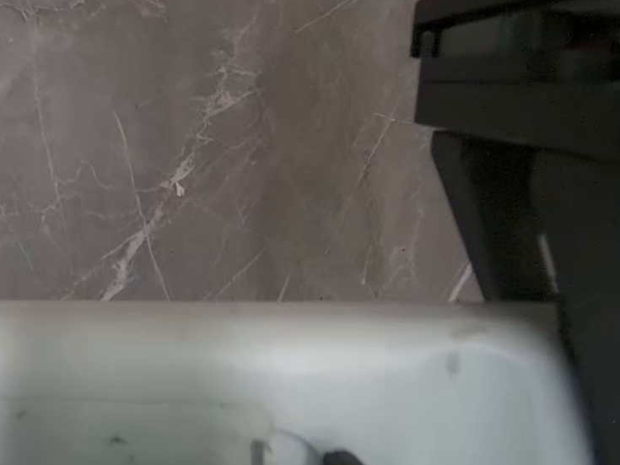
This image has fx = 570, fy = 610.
depth to the remote control at pixel (400, 412) - 0.114 m
depth to the surface at (21, 343) - 0.095 m
depth to the surface at (166, 419) - 0.101 m
depth to the surface at (10, 53) - 0.262 m
depth to the surface at (239, 375) - 0.105 m
depth to the surface at (471, 145) - 0.132 m
camera depth of the surface at (228, 372) - 0.105 m
the remote control at pixel (400, 412) ↔ the surface at (174, 208) distance - 0.234 m
